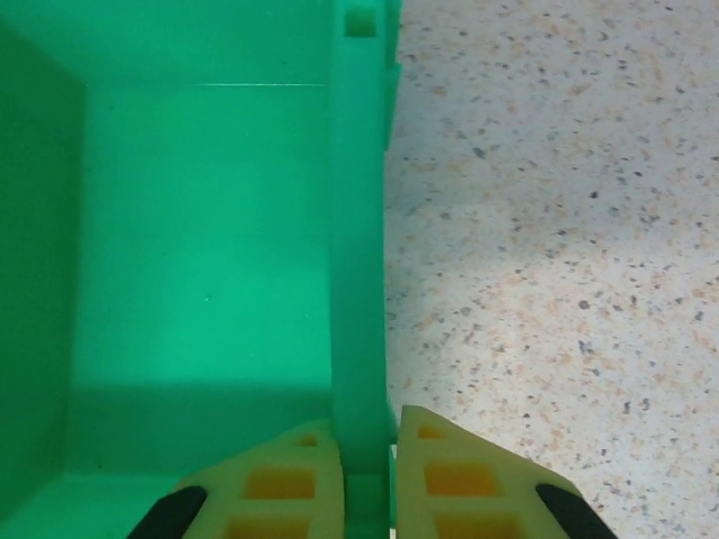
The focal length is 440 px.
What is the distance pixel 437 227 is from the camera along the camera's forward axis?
16.0 centimetres

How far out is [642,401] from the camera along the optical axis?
0.511 ft

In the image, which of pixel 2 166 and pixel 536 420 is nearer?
pixel 2 166

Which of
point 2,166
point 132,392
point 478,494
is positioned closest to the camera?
point 478,494

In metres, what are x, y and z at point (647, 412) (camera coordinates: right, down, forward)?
(0.102, 0.050, 0.155)

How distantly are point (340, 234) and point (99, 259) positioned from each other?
0.392ft

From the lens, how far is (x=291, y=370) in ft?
0.509

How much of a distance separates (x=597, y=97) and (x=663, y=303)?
0.079 meters

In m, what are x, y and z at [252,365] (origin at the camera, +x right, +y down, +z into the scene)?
(-0.038, 0.032, 0.155)

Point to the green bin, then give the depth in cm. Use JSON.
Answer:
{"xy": [203, 282], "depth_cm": 15.7}

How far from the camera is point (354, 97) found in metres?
0.080

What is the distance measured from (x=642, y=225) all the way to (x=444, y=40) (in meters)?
0.099

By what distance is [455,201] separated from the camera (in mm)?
160

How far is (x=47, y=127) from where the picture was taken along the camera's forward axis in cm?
14.5

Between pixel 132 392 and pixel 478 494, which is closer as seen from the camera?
pixel 478 494

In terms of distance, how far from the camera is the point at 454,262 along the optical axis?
0.160 meters

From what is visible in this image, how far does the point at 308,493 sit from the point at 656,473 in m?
0.146

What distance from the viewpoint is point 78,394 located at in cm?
15.4
